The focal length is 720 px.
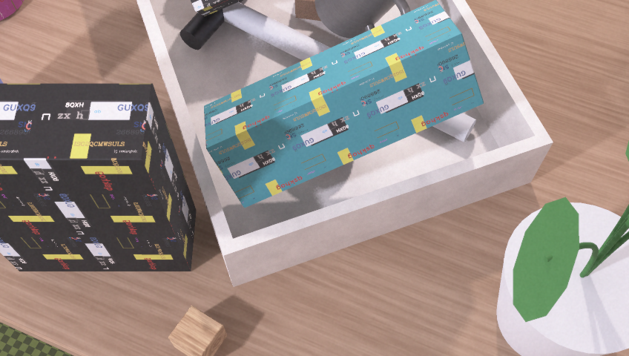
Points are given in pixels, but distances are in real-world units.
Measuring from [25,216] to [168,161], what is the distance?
11.6cm

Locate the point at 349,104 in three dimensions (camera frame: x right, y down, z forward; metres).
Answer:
(0.028, -0.058, 0.566)

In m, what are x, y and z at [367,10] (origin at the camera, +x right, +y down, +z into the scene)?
(0.051, -0.161, 0.687)

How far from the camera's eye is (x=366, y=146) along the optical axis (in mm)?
592

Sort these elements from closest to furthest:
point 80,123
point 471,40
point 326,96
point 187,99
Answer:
point 80,123
point 326,96
point 471,40
point 187,99

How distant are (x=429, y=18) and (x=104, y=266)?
1.159 feet

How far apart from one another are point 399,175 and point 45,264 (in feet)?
1.096

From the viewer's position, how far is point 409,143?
2.329 ft

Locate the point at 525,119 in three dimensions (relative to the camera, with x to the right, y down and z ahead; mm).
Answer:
(187, -52, 637)

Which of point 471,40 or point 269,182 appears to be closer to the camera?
point 269,182

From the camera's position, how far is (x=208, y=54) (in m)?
0.763

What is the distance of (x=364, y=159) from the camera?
702mm

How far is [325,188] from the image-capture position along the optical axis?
687 mm

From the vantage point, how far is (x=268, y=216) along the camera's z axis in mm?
673

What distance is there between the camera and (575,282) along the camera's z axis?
0.532 metres

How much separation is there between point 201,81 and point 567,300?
41.9 cm

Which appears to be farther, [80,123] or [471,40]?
[471,40]

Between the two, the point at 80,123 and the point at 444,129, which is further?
the point at 444,129

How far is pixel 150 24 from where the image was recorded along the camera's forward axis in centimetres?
69.0

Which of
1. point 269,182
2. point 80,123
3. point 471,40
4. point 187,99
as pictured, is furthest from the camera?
point 187,99

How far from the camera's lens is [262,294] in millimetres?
640

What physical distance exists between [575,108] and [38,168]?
520mm

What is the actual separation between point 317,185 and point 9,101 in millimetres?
295
